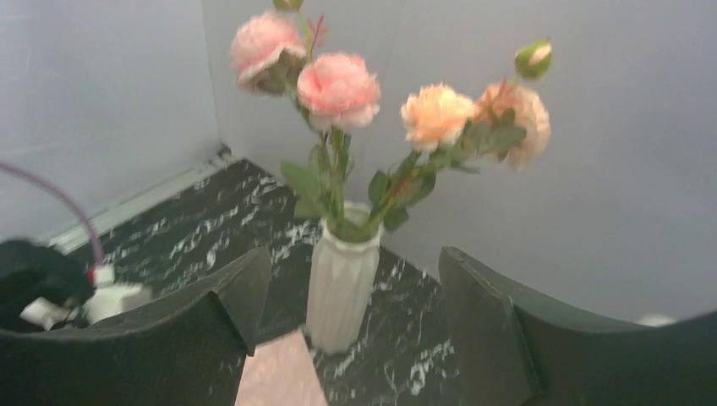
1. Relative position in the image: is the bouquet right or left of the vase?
right
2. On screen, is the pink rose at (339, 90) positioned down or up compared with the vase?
up
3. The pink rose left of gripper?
yes
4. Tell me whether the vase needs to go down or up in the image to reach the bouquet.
up
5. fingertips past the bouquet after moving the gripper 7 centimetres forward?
no
